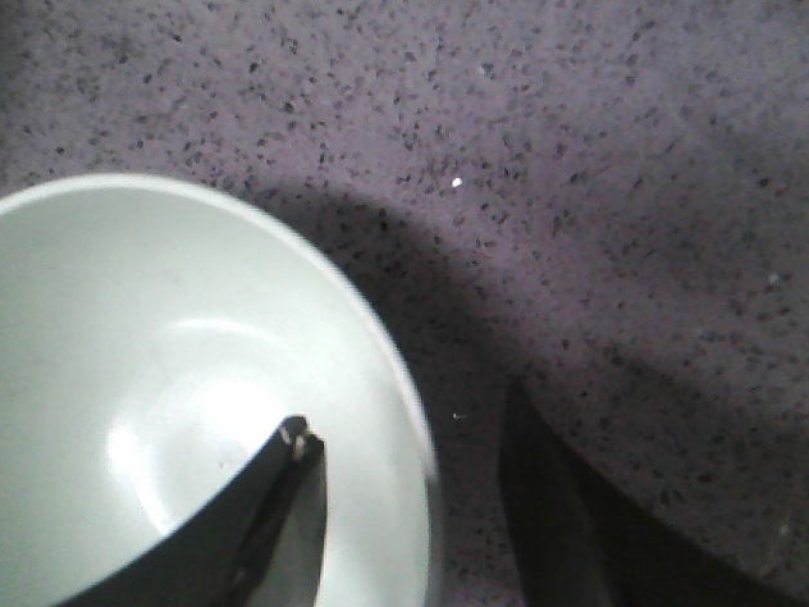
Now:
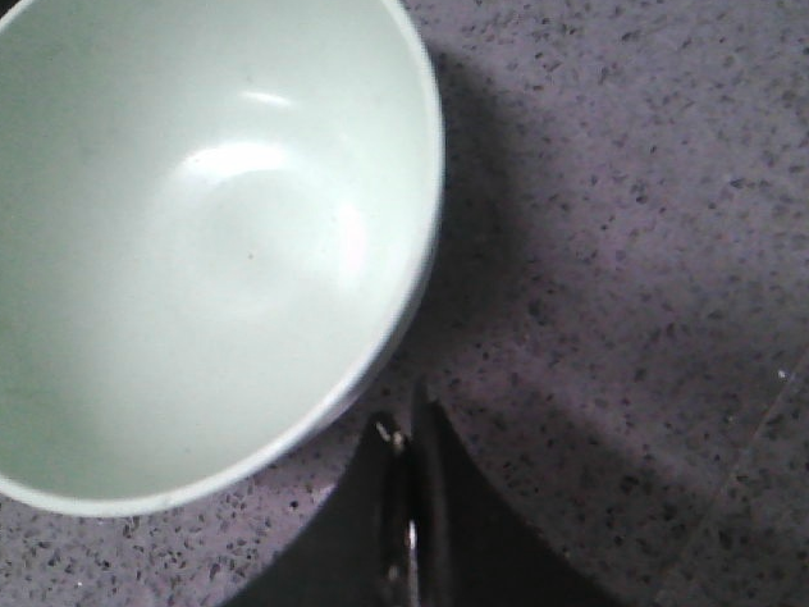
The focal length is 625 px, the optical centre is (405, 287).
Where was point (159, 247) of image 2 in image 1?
[116, 475]
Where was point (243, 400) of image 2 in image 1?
out of view
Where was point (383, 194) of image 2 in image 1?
[354, 403]
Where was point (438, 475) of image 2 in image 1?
on the gripper
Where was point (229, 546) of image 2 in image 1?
out of view
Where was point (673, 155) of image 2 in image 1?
[642, 316]
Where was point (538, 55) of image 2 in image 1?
[486, 212]
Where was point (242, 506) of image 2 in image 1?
out of view
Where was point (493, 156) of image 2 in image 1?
[459, 330]
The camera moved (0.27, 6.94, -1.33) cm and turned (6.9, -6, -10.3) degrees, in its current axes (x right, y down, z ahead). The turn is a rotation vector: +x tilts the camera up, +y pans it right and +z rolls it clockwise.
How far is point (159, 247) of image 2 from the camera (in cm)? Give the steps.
Match in image 1: (116, 475)
Lens distortion: small
With the camera's turn undone = (116, 475) rotated by (-6.9, 6, 10.3) degrees = (148, 500)
Disparity in y = 500 - 247 = 253 px
Pixels from centre = 500 - 287 = 213 px
Depth = (focal length · move down - pixels from centre · move ahead) / disparity = (625 · 6.94 - 213 · (-1.33)) / 253 = (4337.5 - (-283.29)) / 253 = 4620.79 / 253 = 18.3 cm
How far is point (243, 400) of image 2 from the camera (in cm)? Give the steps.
Match in image 1: out of view, so can't triangulate
Depth by eye ≈ 16.1 cm
